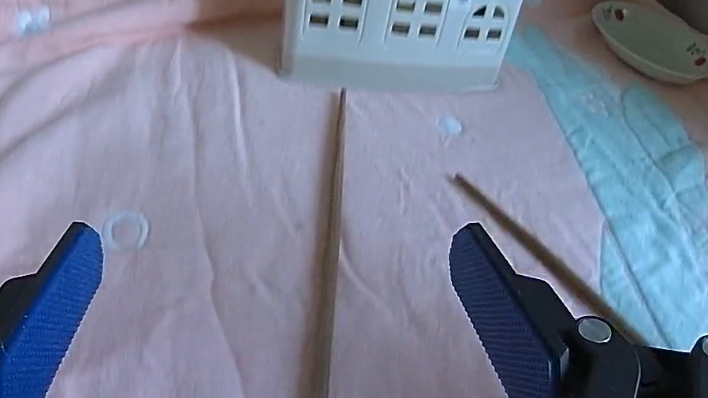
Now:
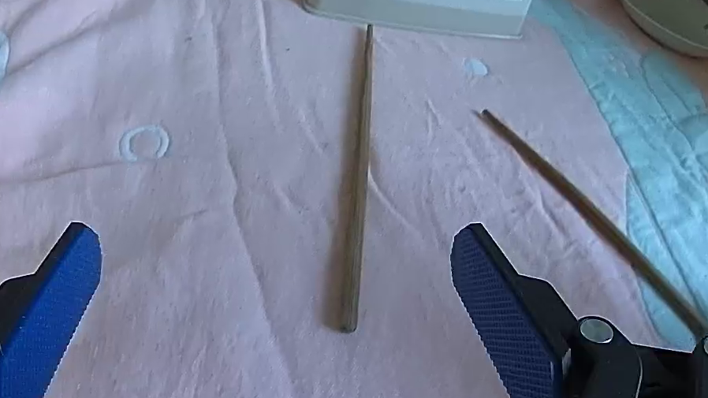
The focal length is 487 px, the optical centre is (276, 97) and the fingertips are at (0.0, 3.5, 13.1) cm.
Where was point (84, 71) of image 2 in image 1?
[66, 155]
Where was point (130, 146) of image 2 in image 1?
[112, 234]
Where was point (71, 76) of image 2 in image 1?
[53, 162]
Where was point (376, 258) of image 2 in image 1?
[347, 336]
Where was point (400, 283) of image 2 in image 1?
[370, 359]
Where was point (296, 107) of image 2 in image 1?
[269, 186]
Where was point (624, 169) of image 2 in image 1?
[600, 219]
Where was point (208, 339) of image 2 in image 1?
out of view
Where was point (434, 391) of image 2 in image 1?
out of view
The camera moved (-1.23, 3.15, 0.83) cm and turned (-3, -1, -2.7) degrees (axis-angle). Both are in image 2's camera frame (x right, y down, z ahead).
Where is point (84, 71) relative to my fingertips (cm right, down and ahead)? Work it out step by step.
Match in image 1: (66, 155)
Lens distortion: too large to triangulate
Estimated depth ≈ 28.0 cm
Right of the camera ≈ -11.7 cm
Down from the camera ≈ -1.6 cm
Offset = (right, down, depth) − fingertips = (-11.7, -1.6, 28.0) − (0.0, 3.5, 13.1) = (-11.7, -5.1, 14.9) cm
Would closing now pinch that exact spot? no
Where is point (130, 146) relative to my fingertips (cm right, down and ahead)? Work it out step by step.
Match in image 1: (112, 234)
Lens distortion: too large to triangulate
Estimated depth ≈ 24.0 cm
Right of the camera ≈ -7.5 cm
Down from the camera ≈ 2.5 cm
Offset = (right, down, depth) − fingertips = (-7.5, 2.5, 24.0) − (0.0, 3.5, 13.1) = (-7.5, -1.0, 10.9) cm
Would closing now pinch that exact spot? no
